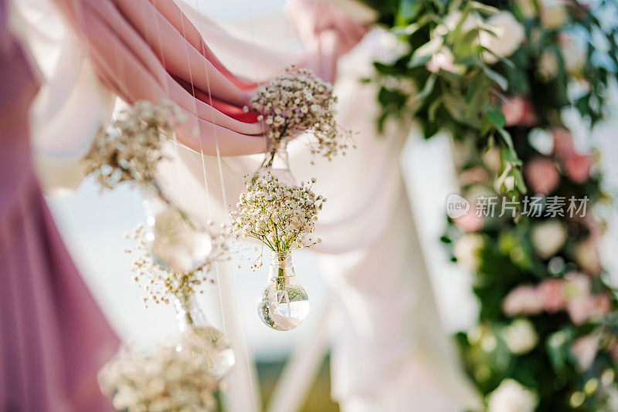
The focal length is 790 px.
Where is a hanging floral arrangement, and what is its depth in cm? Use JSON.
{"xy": [281, 236], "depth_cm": 84.6}
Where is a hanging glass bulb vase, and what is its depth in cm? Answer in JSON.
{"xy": [173, 233], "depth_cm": 72.0}
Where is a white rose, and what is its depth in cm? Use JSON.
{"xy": [503, 36], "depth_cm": 108.9}
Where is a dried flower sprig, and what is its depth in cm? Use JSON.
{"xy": [169, 278], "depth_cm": 76.2}
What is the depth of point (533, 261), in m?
1.315
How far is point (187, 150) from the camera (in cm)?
81.5
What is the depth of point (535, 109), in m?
1.347
